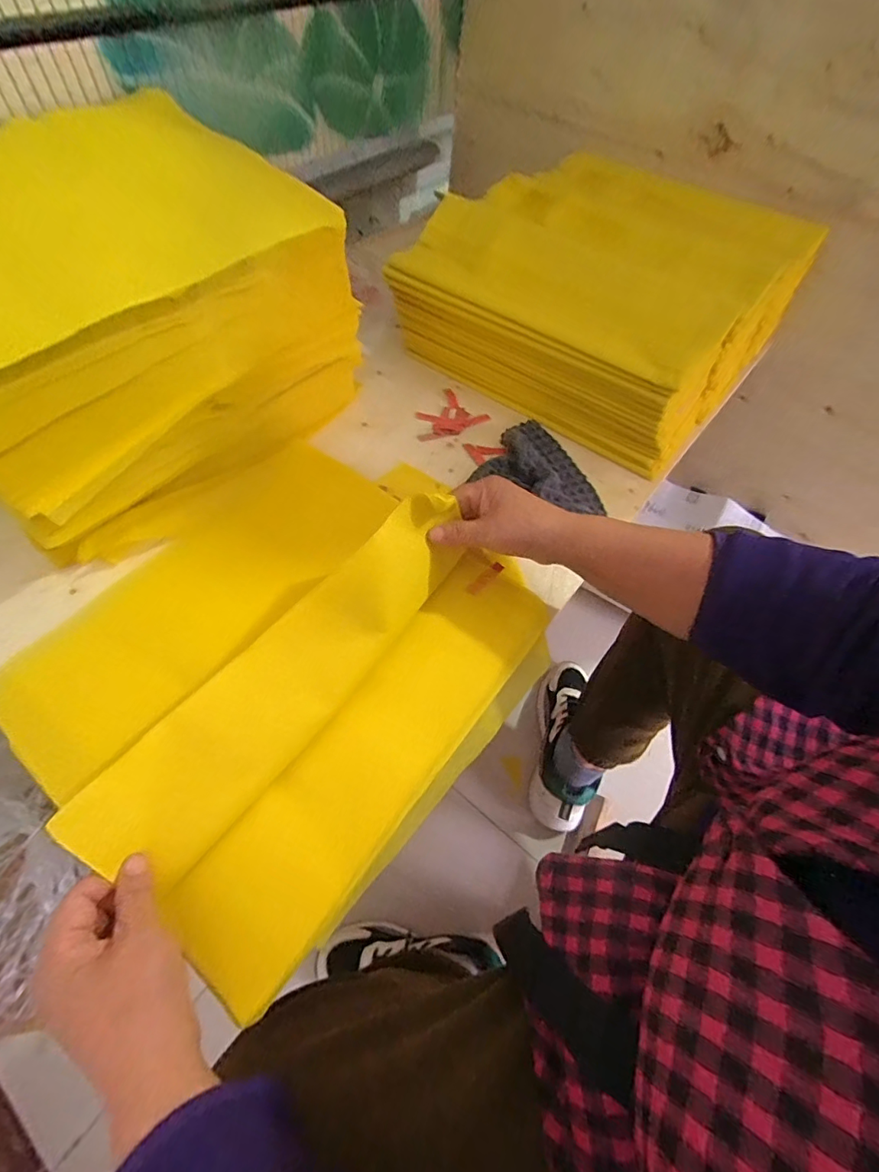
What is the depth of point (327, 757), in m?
0.359
